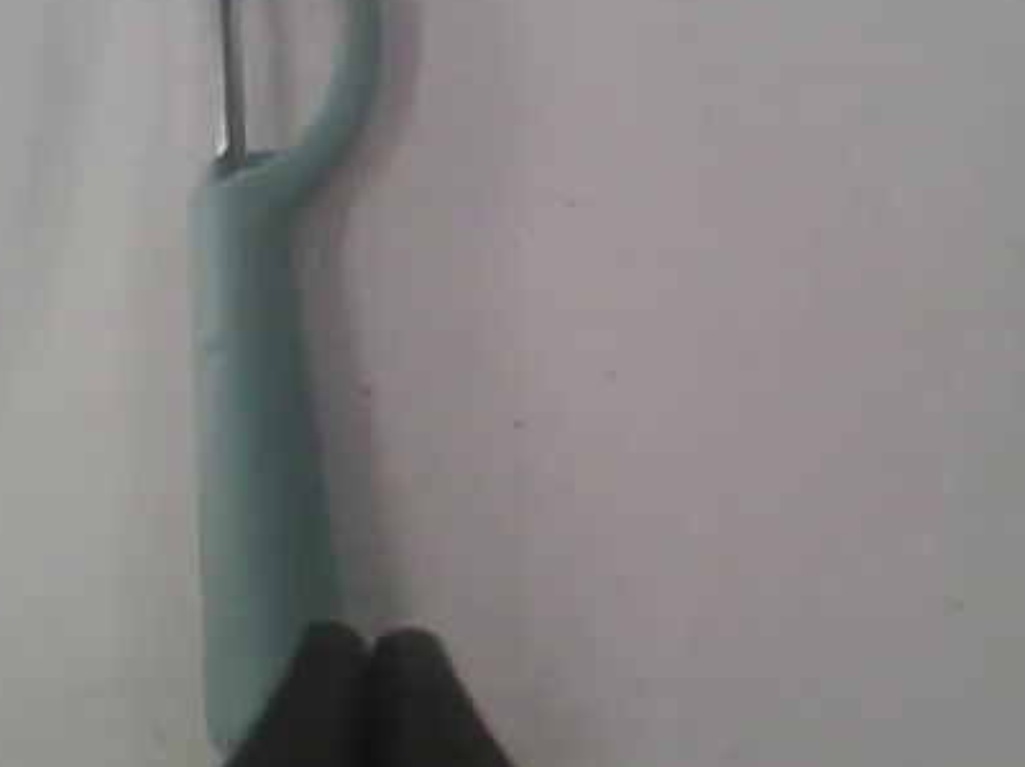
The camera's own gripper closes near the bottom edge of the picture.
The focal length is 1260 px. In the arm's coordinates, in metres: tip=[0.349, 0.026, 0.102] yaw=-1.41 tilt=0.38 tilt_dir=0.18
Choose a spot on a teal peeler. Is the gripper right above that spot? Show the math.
Teal peeler: pixel (272, 581)
Going straight down, the gripper lands at: (357, 596)
Gap right in the image ≈ -0.014 m
Gap up in the image ≈ 0.004 m
Image right, in the arm's axes = (cos(yaw), sin(yaw)) = (cos(-1.41), sin(-1.41)) = (0.160, -0.987)
Image up, in the arm's axes = (-sin(yaw), cos(yaw)) = (0.987, 0.160)
Move = gap right × image right + gap up × image up = -0.014 × (0.160, -0.987) + 0.004 × (0.987, 0.160) = (0.002, 0.014) m
Target = tip + move = (0.349, 0.026) + (0.002, 0.014) = (0.351, 0.040) m
Length of the move = √(0.002² + 0.014²) = 0.014 m
Lined up (within 0.02 m)? 0.014 < 0.02, so yes
